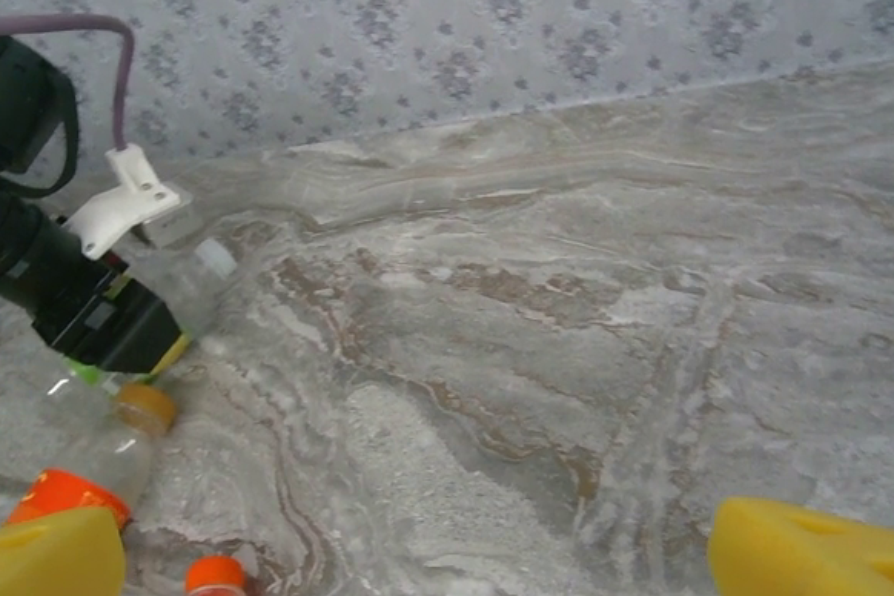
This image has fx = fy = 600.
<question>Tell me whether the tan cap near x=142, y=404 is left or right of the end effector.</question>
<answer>left</answer>
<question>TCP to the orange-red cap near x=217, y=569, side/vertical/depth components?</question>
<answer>101mm to the left; 188mm down; 155mm forward</answer>
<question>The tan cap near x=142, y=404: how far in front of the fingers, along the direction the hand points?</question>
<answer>259mm</answer>
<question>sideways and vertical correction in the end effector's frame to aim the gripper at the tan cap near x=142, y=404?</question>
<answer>176mm to the left; 155mm down</answer>
